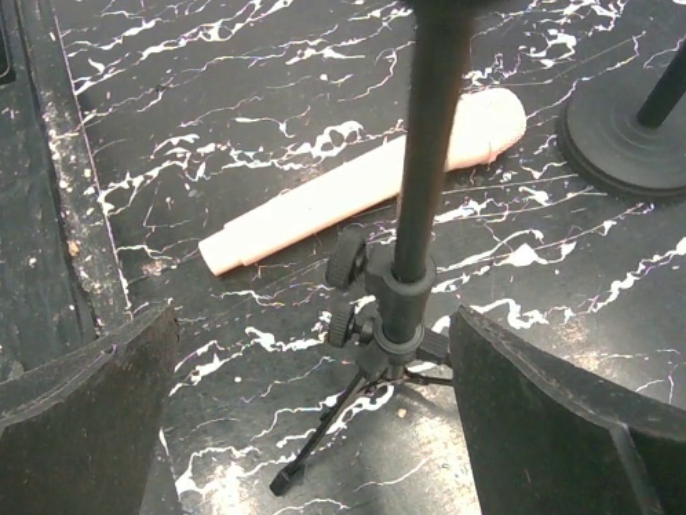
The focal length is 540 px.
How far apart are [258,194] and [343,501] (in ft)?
0.694

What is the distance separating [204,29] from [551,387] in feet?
1.520

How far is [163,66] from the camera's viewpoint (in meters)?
0.450

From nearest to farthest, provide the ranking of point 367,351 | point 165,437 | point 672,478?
1. point 672,478
2. point 367,351
3. point 165,437

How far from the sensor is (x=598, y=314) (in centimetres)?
34.1

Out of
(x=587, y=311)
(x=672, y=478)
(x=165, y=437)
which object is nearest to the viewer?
(x=672, y=478)

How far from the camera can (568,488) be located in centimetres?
8.3

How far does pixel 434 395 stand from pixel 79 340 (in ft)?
0.769

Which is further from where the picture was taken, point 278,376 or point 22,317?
point 22,317

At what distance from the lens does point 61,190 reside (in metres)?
0.407

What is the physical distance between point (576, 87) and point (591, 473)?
1.324 ft

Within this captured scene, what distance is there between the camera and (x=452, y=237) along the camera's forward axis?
1.208ft

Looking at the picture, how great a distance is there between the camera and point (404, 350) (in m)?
0.234

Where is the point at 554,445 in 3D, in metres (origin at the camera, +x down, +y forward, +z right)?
(0.030, 0.087, 0.033)

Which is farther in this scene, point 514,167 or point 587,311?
point 514,167

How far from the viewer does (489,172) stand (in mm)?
388

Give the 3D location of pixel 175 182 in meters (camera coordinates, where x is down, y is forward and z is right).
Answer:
(-0.056, 0.399, -0.126)

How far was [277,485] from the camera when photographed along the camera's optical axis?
30.4cm

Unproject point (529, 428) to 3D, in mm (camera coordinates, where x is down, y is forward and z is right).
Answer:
(30, 97, 33)

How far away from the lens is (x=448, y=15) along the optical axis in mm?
91

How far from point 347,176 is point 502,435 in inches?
10.42

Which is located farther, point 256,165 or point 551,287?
point 256,165

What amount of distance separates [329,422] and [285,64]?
0.293m
